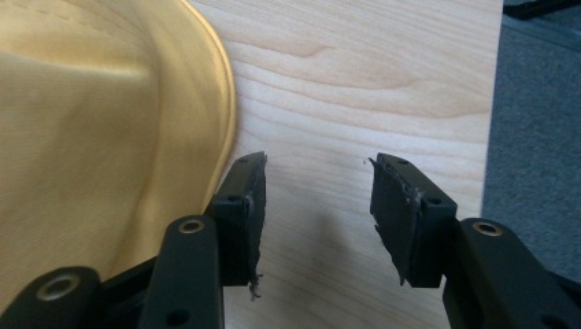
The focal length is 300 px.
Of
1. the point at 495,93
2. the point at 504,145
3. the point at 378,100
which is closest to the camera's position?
the point at 378,100

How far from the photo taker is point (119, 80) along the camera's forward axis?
7.3cm

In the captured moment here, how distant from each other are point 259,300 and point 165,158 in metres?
0.065

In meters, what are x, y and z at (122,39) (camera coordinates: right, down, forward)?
(-0.047, -0.035, 0.082)

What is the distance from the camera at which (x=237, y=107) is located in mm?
147

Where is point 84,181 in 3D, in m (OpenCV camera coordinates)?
(-0.046, 0.004, 0.067)

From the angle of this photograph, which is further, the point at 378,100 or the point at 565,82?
the point at 565,82

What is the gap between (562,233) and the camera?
79.0 cm

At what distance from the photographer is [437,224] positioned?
71mm

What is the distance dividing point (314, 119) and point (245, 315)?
0.091 metres

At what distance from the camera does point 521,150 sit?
0.872 metres

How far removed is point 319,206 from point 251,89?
68 mm

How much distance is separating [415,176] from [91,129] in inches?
3.24

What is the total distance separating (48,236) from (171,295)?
34 millimetres

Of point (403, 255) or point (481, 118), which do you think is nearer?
point (403, 255)

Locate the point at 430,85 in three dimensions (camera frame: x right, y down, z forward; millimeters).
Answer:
(76, -42, 160)

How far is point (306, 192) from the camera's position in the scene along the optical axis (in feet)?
0.437

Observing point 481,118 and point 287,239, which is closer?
point 287,239

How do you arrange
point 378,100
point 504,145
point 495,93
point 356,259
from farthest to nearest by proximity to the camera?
1. point 495,93
2. point 504,145
3. point 378,100
4. point 356,259

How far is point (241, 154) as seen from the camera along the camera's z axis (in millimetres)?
138

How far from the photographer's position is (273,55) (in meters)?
0.160

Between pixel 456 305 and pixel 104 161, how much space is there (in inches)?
3.47

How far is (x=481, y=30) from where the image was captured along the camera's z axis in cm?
17.8
